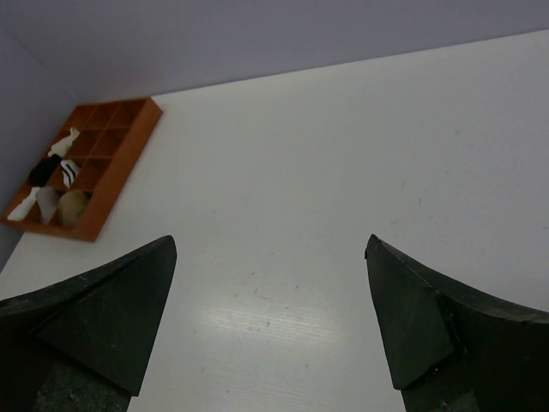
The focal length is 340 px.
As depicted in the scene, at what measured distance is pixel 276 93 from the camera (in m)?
0.69

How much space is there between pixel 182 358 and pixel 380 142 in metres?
0.44

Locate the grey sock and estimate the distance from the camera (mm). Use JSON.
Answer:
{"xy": [47, 202], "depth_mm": 705}

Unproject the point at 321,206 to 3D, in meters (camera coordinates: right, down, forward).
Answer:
(0.061, 0.003, 0.522)

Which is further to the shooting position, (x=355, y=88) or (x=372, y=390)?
(x=355, y=88)

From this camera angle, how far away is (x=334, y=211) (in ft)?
1.67

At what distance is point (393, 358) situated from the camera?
0.376ft

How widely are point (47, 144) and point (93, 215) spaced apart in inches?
13.80

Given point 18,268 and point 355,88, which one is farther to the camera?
point 18,268

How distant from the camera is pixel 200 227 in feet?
1.91

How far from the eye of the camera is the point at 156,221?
0.63 metres

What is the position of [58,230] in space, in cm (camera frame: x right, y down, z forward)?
(-43.3, 5.1, 65.0)

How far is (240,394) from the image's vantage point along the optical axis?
42.5 cm

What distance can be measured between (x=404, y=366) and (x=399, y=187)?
0.42 m

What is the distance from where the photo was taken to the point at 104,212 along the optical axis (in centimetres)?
68.1

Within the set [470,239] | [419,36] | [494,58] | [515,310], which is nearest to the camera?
[515,310]

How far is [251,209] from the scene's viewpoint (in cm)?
56.6

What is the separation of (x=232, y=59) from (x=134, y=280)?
2.300 ft
